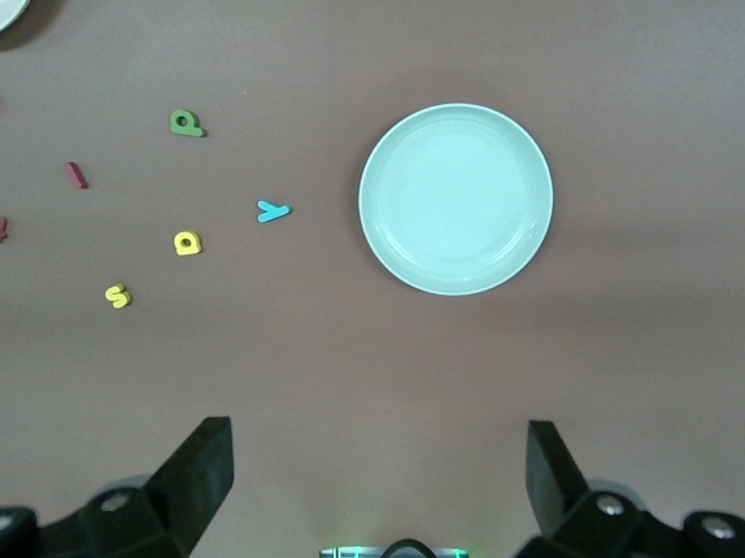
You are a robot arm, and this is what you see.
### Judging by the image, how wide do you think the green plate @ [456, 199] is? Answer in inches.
about 7.8 inches

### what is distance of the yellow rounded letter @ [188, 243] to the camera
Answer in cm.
about 54.9 centimeters

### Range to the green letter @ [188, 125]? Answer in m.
about 0.510 meters

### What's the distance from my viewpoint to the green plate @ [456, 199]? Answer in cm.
about 53.4 centimeters

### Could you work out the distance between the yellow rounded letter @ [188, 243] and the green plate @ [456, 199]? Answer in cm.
about 29.6 centimeters

